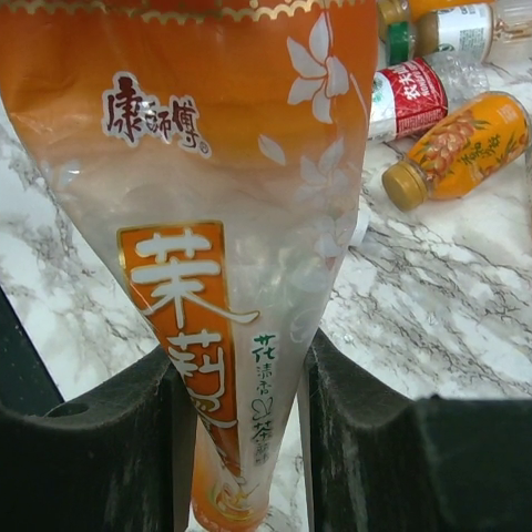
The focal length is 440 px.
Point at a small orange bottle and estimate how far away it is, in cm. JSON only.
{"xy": [484, 135], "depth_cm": 33.7}
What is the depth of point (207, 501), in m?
0.140
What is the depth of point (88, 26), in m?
0.066
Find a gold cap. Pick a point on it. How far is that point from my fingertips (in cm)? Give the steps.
Where the fingertips would meet: pixel (253, 326), depth ≈ 14.9 cm
Gold cap: pixel (406, 188), depth ≈ 35.5 cm
Ahead = object depth - fingertip depth = 35.5 - 14.9 = 20.6 cm
Right of the fingertips ≈ 11.7 cm
Down from the fingertips ≈ -8.5 cm
Distance = √(ahead² + right² + down²) = √(20.6² + 11.7² + (-8.5)²) = 25.2 cm
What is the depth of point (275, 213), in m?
0.080
